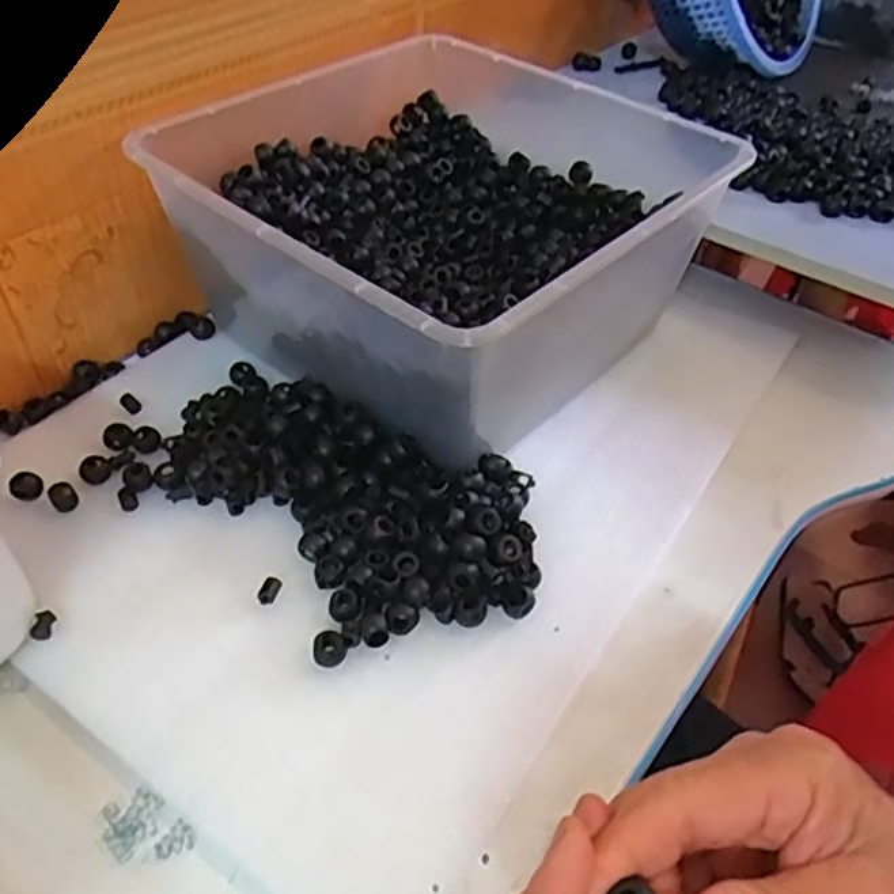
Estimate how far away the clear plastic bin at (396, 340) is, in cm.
54.8
